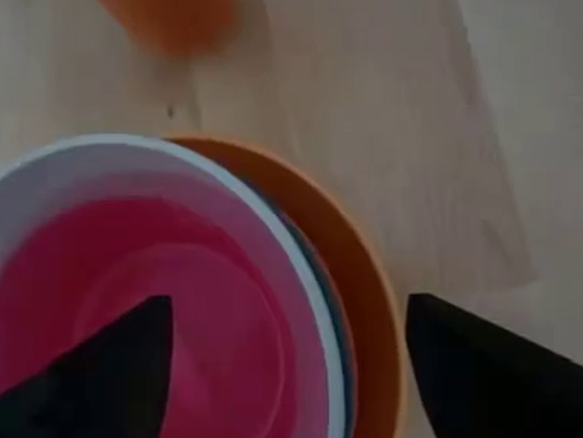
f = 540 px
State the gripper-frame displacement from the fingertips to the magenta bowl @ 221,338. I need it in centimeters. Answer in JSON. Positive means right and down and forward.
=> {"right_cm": -1.7, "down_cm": 6.0, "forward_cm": 9.0}
